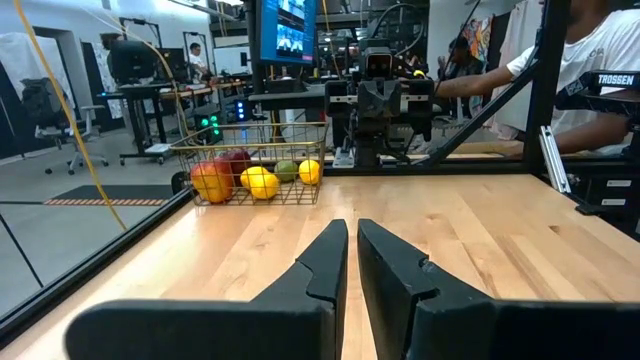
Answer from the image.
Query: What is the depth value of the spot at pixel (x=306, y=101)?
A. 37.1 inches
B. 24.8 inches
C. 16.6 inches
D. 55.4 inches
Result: D
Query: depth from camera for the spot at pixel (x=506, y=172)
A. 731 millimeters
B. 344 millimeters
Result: A
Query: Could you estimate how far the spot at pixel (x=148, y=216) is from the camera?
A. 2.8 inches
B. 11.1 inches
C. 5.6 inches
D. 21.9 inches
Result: D
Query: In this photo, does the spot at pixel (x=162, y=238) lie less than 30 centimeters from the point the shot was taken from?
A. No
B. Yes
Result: A
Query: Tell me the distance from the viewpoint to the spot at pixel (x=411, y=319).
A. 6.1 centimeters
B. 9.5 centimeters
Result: A
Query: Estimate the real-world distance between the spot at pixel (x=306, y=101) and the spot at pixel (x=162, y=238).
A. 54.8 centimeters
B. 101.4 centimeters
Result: B
